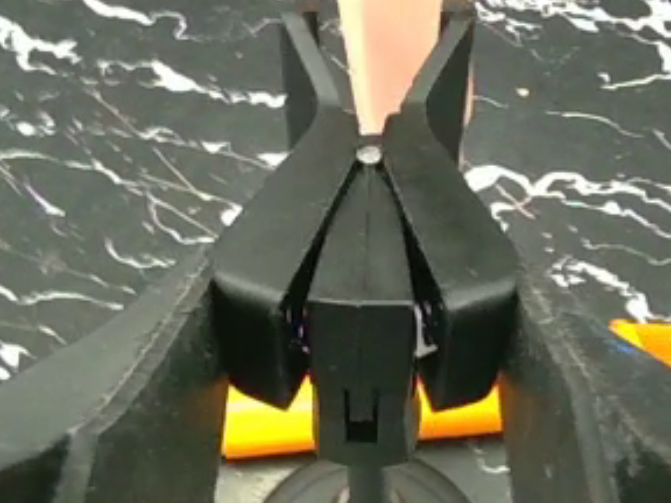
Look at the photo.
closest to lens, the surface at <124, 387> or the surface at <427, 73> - the surface at <124, 387>
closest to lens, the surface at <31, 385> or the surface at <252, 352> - the surface at <31, 385>
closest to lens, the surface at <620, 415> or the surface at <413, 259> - the surface at <620, 415>
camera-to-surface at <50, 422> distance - 3.1in
